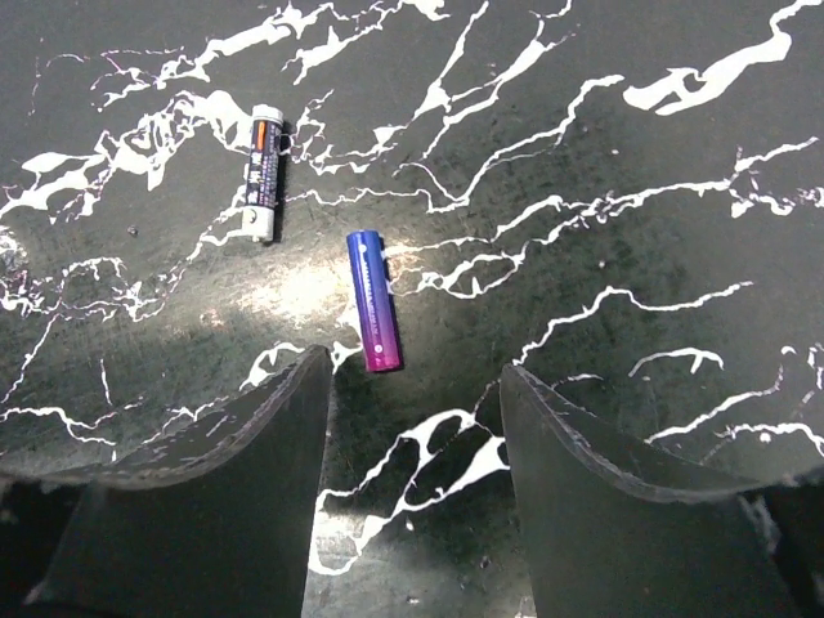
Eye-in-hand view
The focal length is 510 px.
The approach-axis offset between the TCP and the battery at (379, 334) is 1.4 cm.
